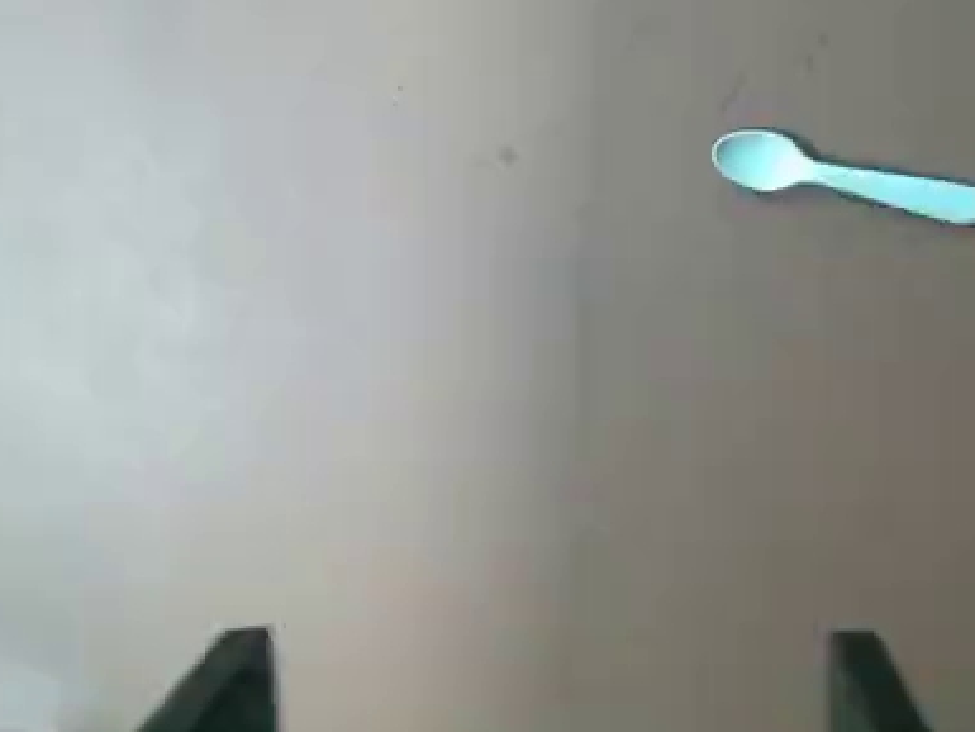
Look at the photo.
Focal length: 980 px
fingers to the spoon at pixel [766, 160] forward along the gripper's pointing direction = 0.417 m
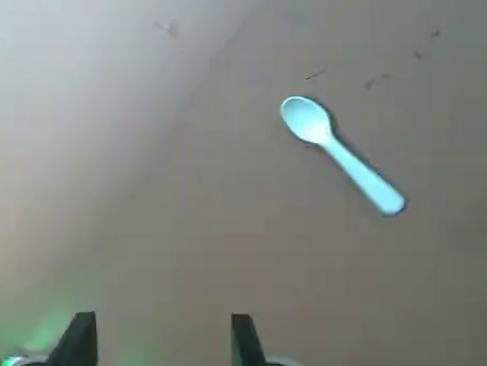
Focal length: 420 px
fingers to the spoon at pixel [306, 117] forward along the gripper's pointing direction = 0.246 m
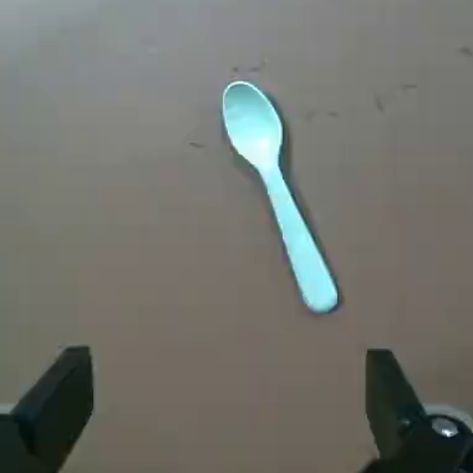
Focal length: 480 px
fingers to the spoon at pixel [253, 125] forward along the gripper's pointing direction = 0.145 m
